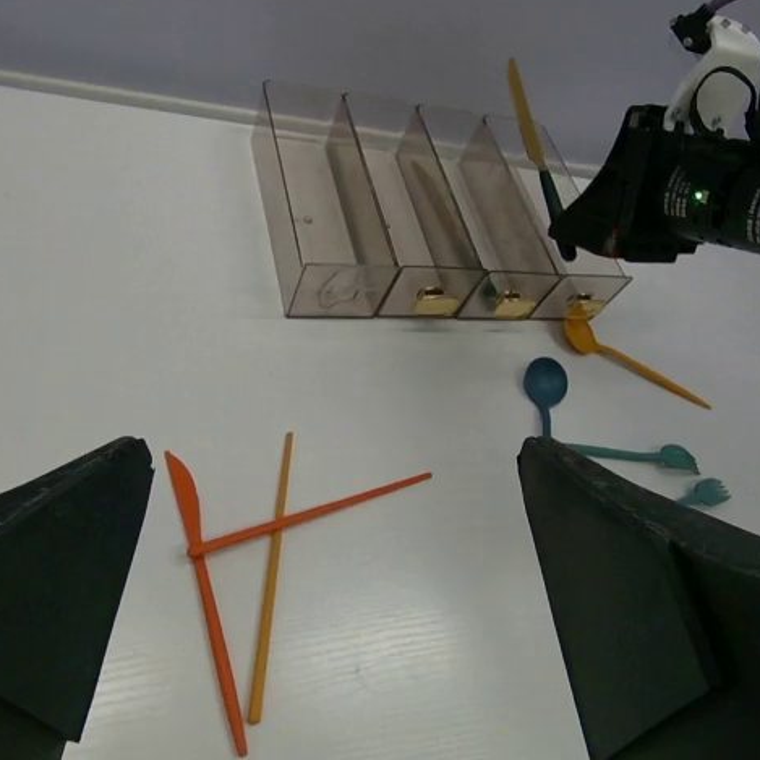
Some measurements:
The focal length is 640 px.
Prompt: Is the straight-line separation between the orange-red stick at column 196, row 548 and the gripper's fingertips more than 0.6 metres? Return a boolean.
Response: False

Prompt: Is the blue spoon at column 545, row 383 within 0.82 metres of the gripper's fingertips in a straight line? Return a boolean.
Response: True

